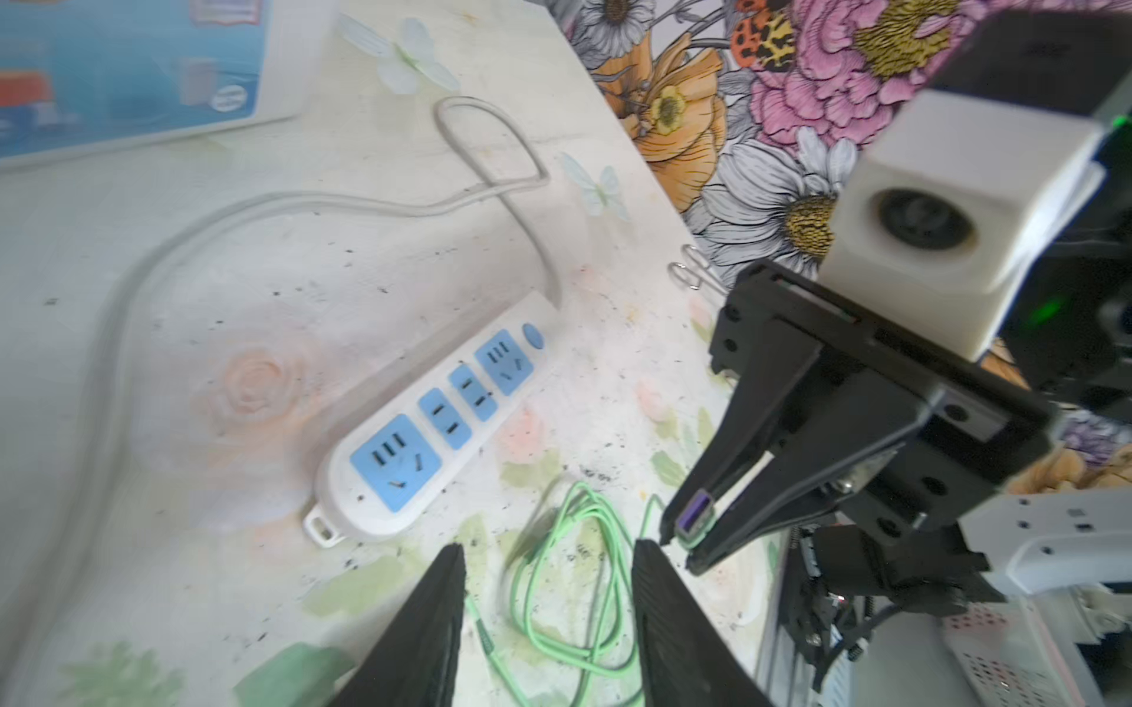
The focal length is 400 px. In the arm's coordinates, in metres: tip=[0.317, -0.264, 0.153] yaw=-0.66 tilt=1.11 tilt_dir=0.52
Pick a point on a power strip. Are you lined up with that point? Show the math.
Power strip: at (391, 465)
Spot straight below the gripper: (377, 572)
Offset right in the picture ≈ -0.010 m (measured in the arm's xy plane; from this camera angle, the point appears right of the landing spot)
Offset up in the picture ≈ 0.043 m
Picture right, in the arm's axes = (cos(yaw), sin(yaw)) = (cos(-0.66), sin(-0.66)) = (0.790, -0.613)
Picture up, in the arm's axes = (-sin(yaw), cos(yaw)) = (0.613, 0.790)
Move = offset right · picture right + offset up · picture up = -0.010 · (0.790, -0.613) + 0.043 · (0.613, 0.790) = (0.018, 0.040) m
Goal = tip + move = (0.317, -0.264) + (0.018, 0.040) = (0.335, -0.224) m
Distance to move = √(0.018² + 0.040²) = 0.044 m
Lined up (within 0.02 m)? 0.044 ≥ 0.02, so no
